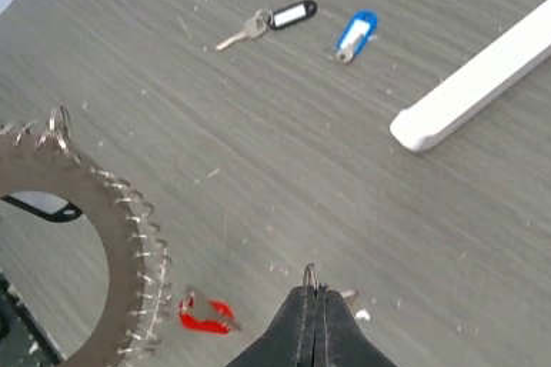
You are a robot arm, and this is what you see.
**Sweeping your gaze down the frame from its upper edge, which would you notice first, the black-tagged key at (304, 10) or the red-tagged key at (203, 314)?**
the black-tagged key

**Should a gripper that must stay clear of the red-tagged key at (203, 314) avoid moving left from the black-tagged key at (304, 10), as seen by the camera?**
yes

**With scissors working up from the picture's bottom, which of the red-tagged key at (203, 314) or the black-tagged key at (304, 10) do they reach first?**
the red-tagged key

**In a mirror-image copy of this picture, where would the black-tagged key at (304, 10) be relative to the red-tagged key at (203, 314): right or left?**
left

